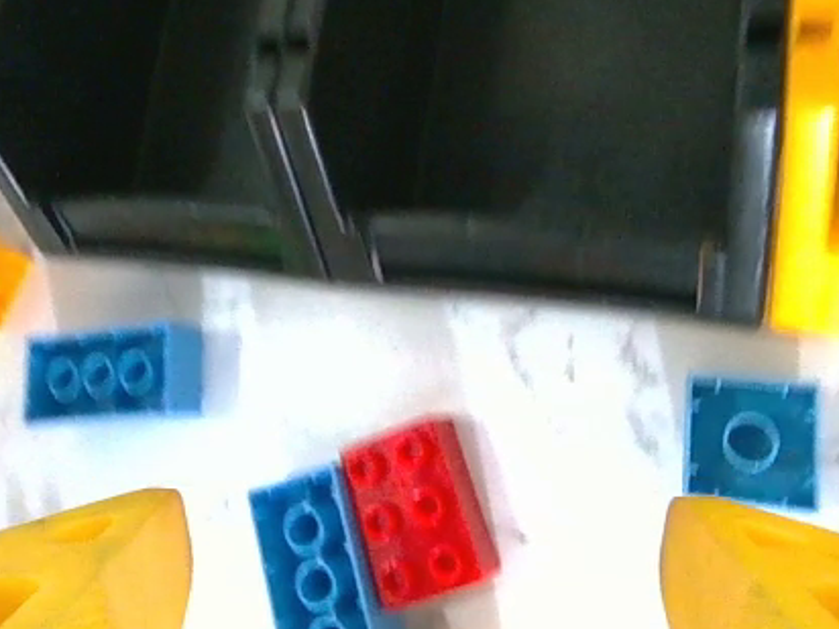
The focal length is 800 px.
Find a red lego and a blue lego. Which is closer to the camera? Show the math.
Red lego: pixel (418, 513), depth ~ 22.8 cm
Blue lego: pixel (750, 442), depth ~ 20.2 cm
Compare the depths: 20.2 < 22.8
Closer: blue lego
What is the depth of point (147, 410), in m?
0.269
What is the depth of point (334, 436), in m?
0.266
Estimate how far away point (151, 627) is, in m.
0.082
